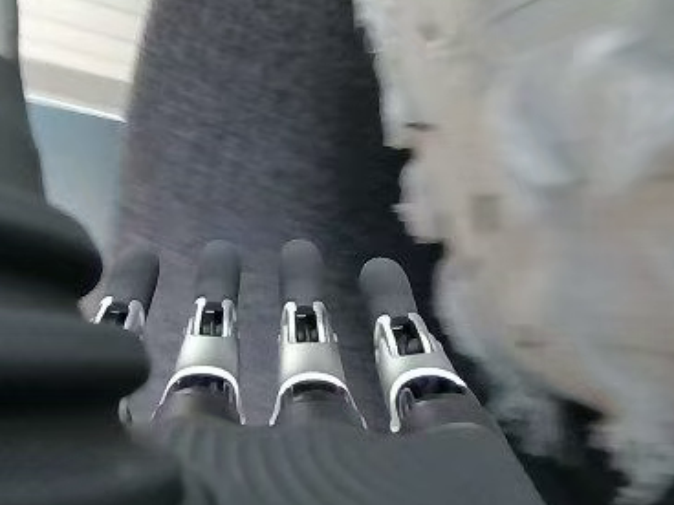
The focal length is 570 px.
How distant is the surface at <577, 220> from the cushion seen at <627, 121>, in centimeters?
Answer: 5.8cm.
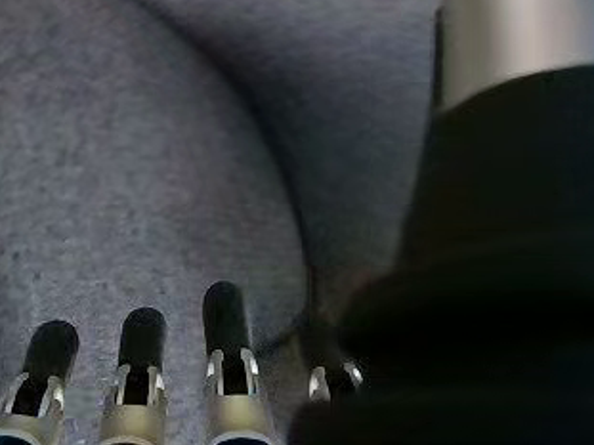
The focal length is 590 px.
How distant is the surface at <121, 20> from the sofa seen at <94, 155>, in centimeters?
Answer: 22.6cm.
